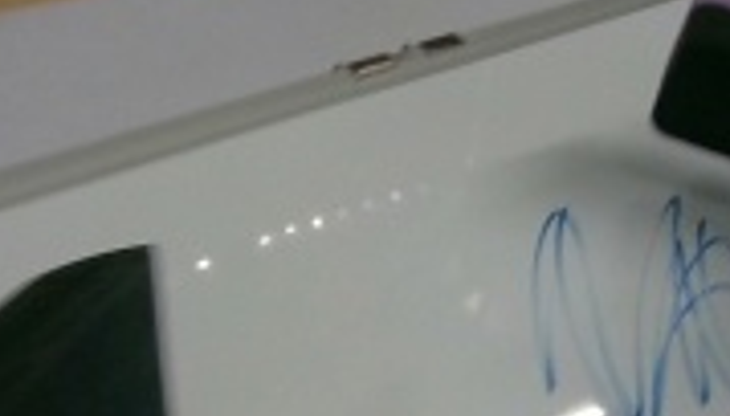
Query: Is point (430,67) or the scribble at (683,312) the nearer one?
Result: the scribble at (683,312)
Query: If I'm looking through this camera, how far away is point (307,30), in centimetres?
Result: 37.8 centimetres
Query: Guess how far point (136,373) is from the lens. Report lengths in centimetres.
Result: 8.8 centimetres
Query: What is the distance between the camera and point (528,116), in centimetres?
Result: 33.0 centimetres
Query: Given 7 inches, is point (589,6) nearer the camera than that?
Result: no
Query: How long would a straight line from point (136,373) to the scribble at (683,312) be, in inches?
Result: 8.3 inches
